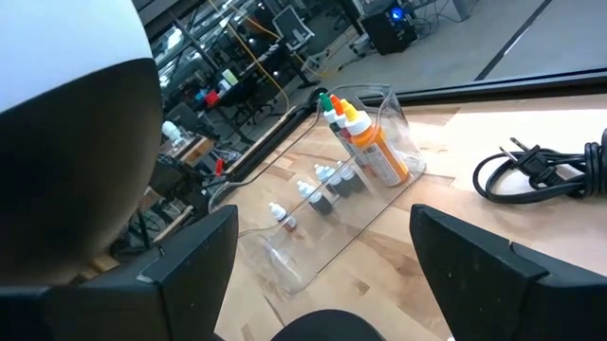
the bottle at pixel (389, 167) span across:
32 mm
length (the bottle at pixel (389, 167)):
113 mm
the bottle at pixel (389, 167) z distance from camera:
357 mm
